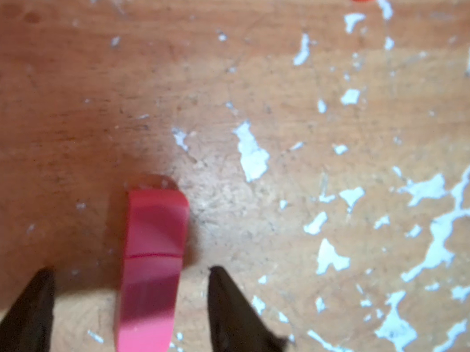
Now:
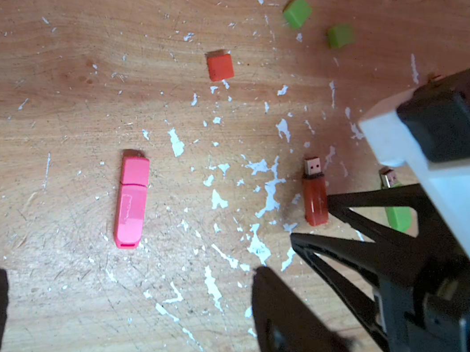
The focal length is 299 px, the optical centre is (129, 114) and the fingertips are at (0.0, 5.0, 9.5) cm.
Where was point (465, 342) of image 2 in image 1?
out of view
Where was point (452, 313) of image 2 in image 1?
out of view
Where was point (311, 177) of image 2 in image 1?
out of view
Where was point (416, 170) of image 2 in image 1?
out of view
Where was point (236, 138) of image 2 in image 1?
[390, 134]
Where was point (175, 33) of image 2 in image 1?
out of view
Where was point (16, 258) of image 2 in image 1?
out of view
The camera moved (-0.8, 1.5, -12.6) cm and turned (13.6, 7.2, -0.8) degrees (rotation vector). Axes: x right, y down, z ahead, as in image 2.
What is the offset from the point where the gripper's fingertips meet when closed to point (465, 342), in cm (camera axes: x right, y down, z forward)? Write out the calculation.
In image 1: out of view, so can't triangulate
Depth by eye ≈ 15.4 cm
Right of the camera ≈ 17.4 cm
Down from the camera ≈ 11.1 cm
From the fingertips = (right, down, depth) − fingertips = (17.4, 11.1, 15.4) − (0.0, 5.0, 9.5) = (17.4, 6.1, 5.9) cm
Between the fingers? no
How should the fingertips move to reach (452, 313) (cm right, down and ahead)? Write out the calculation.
In image 1: out of view, so can't triangulate
Depth by eye ≈ 15.5 cm
Right of the camera ≈ 16.8 cm
Down from the camera ≈ 9.7 cm
From the fingertips = (right, down, depth) − fingertips = (16.8, 9.7, 15.5) − (0.0, 5.0, 9.5) = (16.8, 4.7, 6.0) cm
Between the fingers? no
